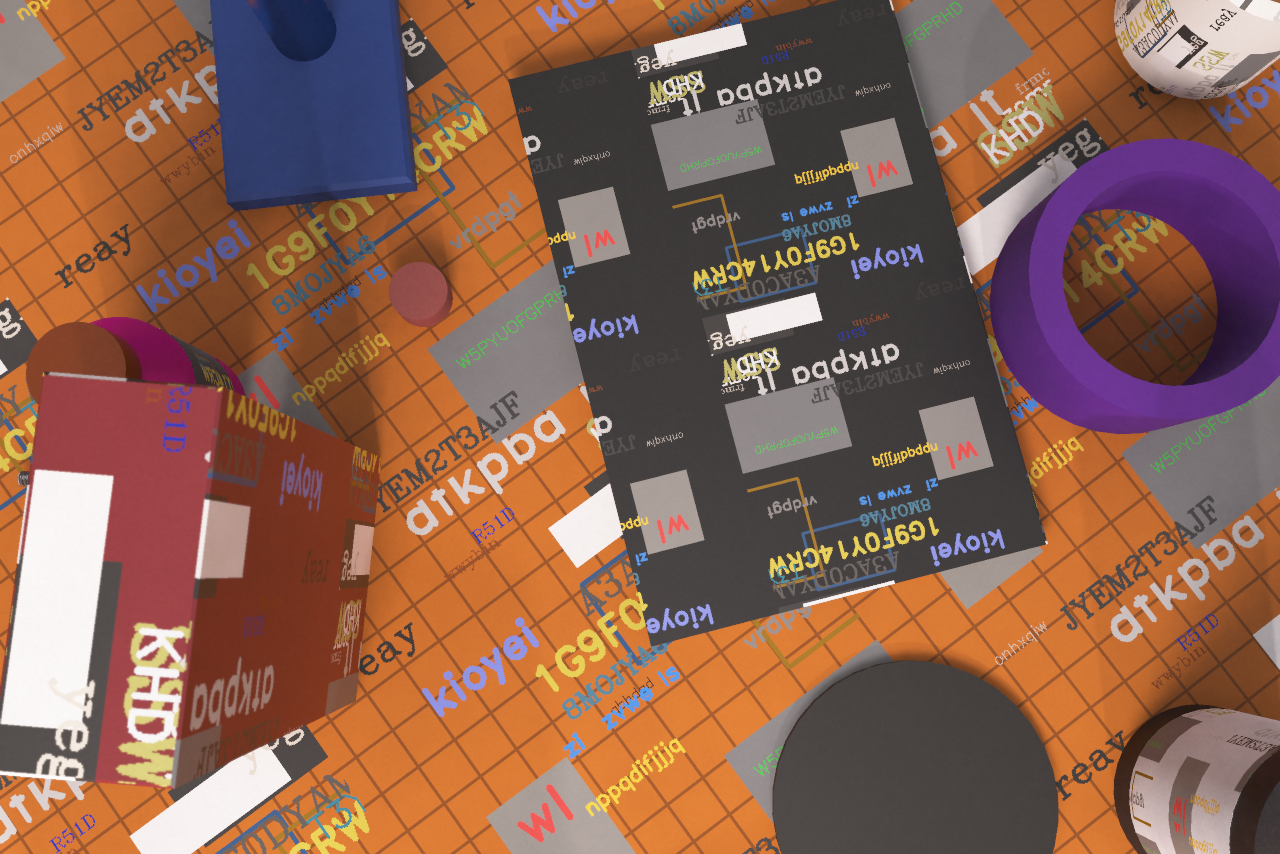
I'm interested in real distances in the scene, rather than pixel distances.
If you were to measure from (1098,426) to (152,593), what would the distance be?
0.340m

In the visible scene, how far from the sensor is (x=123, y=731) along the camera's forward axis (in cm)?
28.2

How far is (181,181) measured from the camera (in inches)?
19.36

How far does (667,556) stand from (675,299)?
0.095m

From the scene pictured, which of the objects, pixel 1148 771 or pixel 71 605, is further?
pixel 1148 771

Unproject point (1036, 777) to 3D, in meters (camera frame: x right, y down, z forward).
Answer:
(0.145, 0.128, 0.466)

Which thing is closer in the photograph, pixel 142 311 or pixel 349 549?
pixel 349 549

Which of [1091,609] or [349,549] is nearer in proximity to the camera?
[349,549]

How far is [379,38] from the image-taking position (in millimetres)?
483

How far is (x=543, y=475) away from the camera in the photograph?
18.91 inches

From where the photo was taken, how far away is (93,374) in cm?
38.5

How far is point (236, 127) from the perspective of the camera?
1.571 ft

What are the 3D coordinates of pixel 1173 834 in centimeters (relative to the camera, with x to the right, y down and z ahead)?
(17.5, 13.4, 41.9)

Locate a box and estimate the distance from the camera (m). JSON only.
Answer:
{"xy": [179, 582], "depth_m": 0.286}

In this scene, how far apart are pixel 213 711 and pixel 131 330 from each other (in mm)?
155

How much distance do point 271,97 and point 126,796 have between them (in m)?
0.264

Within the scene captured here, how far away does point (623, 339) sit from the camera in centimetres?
47.5

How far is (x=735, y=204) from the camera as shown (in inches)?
18.93
